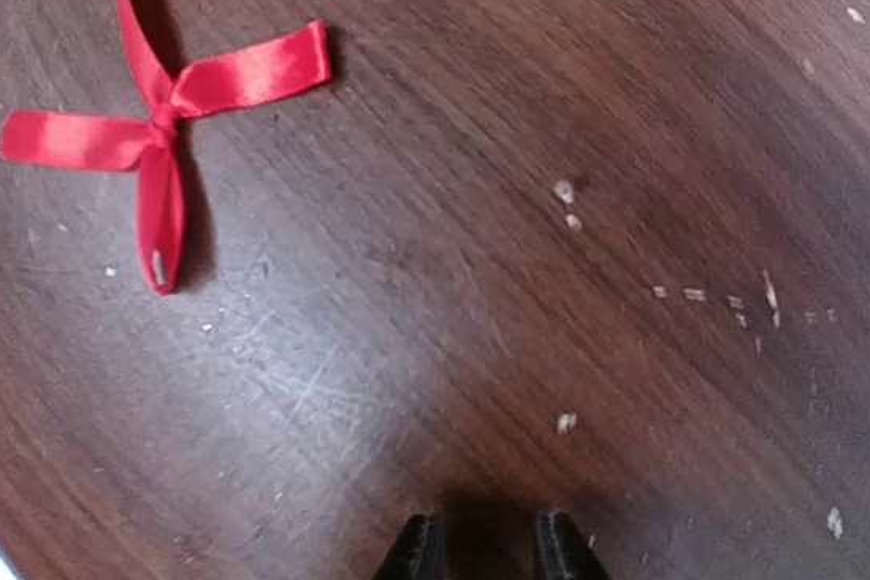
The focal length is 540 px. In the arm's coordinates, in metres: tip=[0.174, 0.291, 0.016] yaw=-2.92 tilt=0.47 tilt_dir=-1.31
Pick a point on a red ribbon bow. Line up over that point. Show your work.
Red ribbon bow: pixel (273, 70)
Spot straight below the gripper: (489, 526)
Offset right in the picture ≈ -0.041 m
Offset up in the picture ≈ 0.093 m
Picture right, in the arm's axes = (cos(yaw), sin(yaw)) = (cos(-2.92), sin(-2.92)) = (-0.976, -0.220)
Picture up, in the arm's axes = (-sin(yaw), cos(yaw)) = (0.220, -0.976)
Move = offset right * picture right + offset up * picture up = -0.041 * (-0.976, -0.220) + 0.093 * (0.220, -0.976) = (0.060, -0.082) m
New position = tip + move = (0.174, 0.291) + (0.060, -0.082) = (0.234, 0.209) m
Length of the move = sqrt(0.060^2 + (-0.082)^2) = 0.102 m
Lined up to begin with (within 0.02 m)? 0.102 >= 0.02, so no
